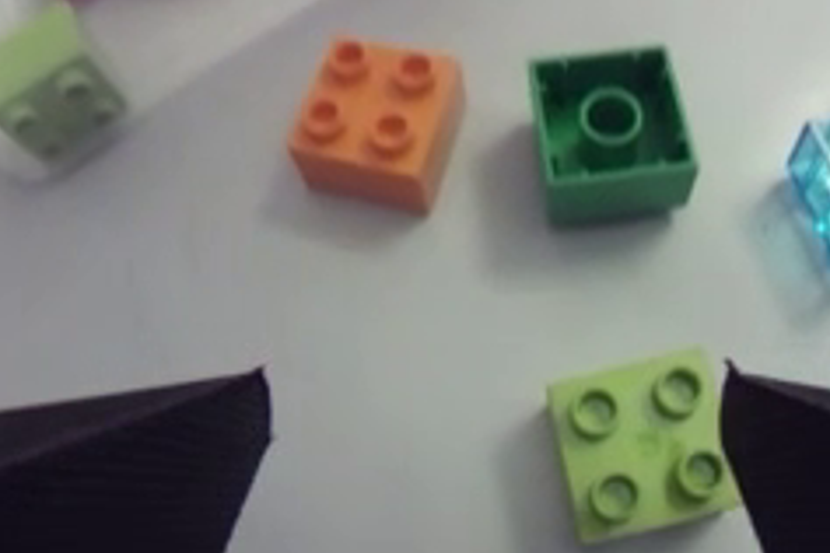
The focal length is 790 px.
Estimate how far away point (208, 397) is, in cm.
8.6
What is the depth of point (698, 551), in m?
0.146
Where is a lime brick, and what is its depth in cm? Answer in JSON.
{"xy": [639, 446], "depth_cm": 13.4}
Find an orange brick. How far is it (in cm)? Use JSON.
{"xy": [379, 124], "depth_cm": 17.0}
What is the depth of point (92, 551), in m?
0.060
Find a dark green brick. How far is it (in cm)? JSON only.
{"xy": [614, 138], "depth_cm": 17.7}
